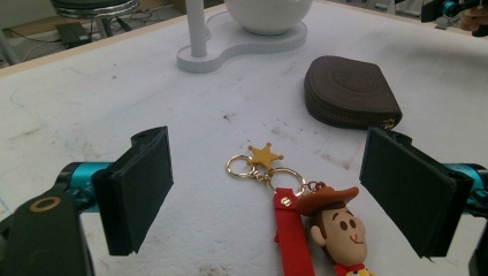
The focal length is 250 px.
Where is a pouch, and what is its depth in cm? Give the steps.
Pixel: (350, 89)
Opposite edges: (304, 87), (396, 100)
Apparent span = √((396 - 304)² + (100 - 87)²) = 93 px
Actual span ≈ 8.9 cm
Depth = focal length × actual span / apparent span = 250 × 8.9 / 93 = 23.9 cm
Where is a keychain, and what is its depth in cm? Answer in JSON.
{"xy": [299, 212], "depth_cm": 16.1}
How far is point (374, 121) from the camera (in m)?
0.232
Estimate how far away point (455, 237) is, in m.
0.165
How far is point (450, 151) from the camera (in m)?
0.227
